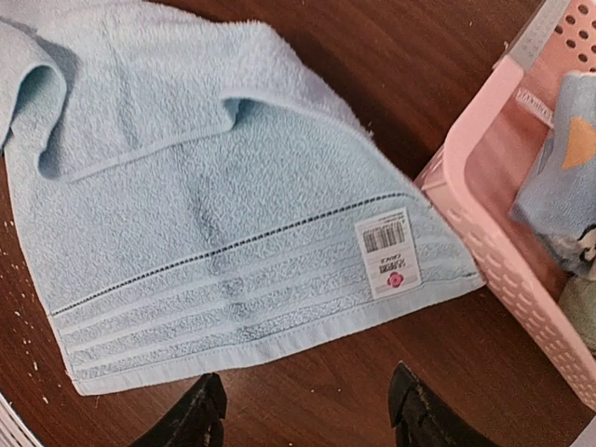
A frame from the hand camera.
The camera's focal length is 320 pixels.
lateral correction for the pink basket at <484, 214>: right
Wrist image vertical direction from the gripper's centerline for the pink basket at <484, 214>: up
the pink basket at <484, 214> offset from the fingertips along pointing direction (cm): 2.5
